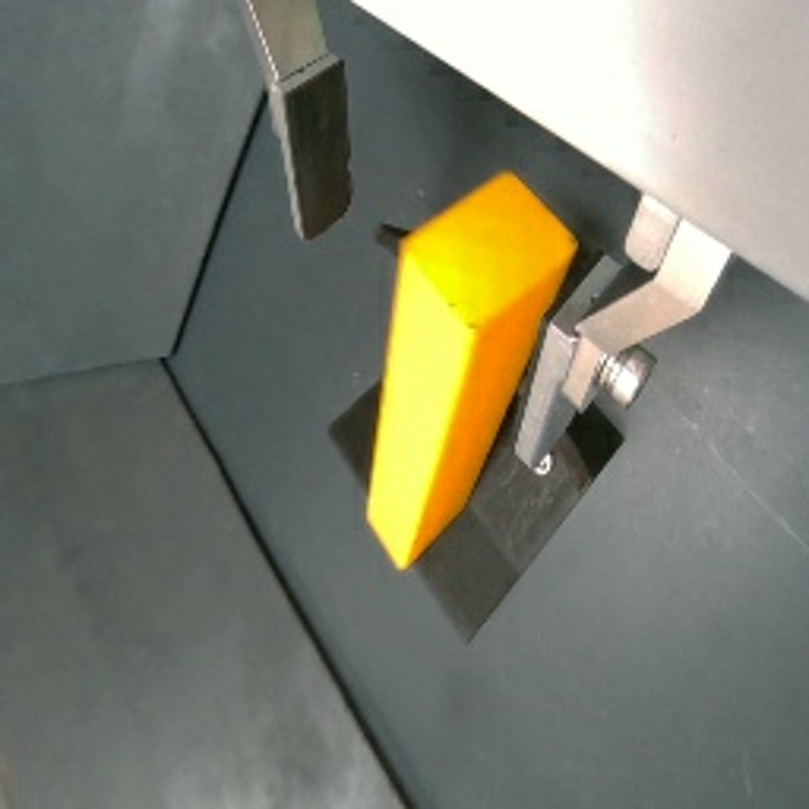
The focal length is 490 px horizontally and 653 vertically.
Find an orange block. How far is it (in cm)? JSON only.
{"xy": [475, 285], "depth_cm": 14.1}
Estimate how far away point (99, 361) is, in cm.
42.7
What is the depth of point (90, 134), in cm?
34.9
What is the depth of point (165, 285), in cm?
39.8
